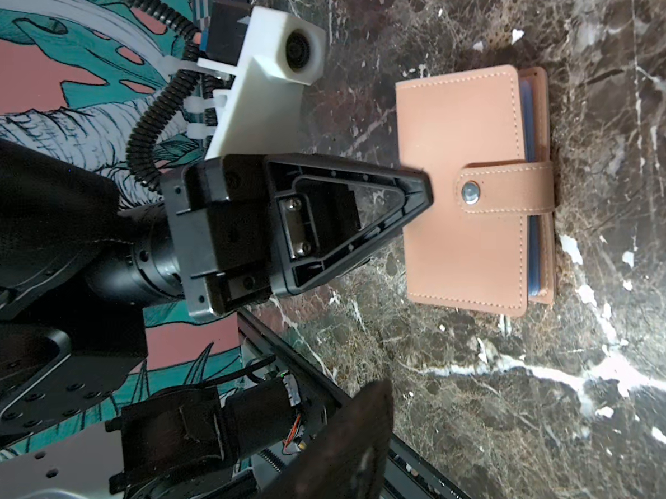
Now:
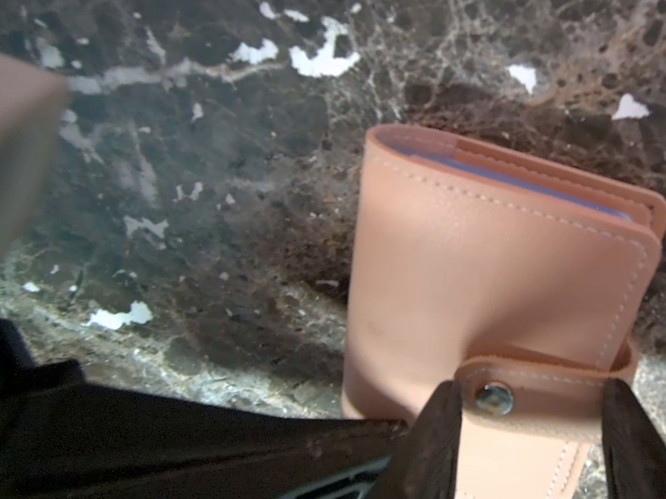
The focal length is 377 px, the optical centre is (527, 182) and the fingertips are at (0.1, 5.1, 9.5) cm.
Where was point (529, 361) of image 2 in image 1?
[484, 166]
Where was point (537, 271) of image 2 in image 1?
[470, 115]
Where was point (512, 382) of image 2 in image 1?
[477, 179]
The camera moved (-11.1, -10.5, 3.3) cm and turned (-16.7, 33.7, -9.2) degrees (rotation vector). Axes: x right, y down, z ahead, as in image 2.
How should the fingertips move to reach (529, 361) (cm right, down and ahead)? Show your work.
Match in image 1: (484, 166)
Lens distortion: small
With the camera's turn undone = (484, 166) rotated by (16.7, -33.7, 9.2) degrees = (209, -8)
Disparity in y = -8 − 361 = -369 px
Pixels from centre = -8 − 182 = -190 px
Depth = (focal length × move down − pixels from centre × move ahead) ÷ disparity = (377 × (-10.5) − (-190) × 3.3) ÷ (-369) = (-3958.5 − (-627)) ÷ (-369) = -3331.5 ÷ (-369) = 9.0 cm
Right of the camera ≈ 0.0 cm
Down from the camera ≈ 4.0 cm
Offset = (right, down, depth) − fingertips = (0.0, 4.0, 9.0) − (0.1, 5.1, 9.5) = (-0.1, -1.1, -0.5) cm
Between the fingers? maybe
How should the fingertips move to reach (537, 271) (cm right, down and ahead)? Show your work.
Match in image 1: (470, 115)
Lens distortion: small
With the camera's turn undone = (470, 115) rotated by (16.7, -33.7, 9.2) degrees = (185, -97)
Disparity in y = -97 − 271 = -368 px
Pixels from centre = -97 − 182 = -279 px
Depth = (focal length × move down − pixels from centre × move ahead) ÷ disparity = (377 × (-10.5) − (-279) × 3.3) ÷ (-368) = (-3958.5 − (-920.7)) ÷ (-368) = -3037.8 ÷ (-368) = 8.3 cm
Right of the camera ≈ 0.2 cm
Down from the camera ≈ 1.8 cm
Offset = (right, down, depth) − fingertips = (0.2, 1.8, 8.3) − (0.1, 5.1, 9.5) = (0.1, -3.3, -1.2) cm
Between the fingers? no
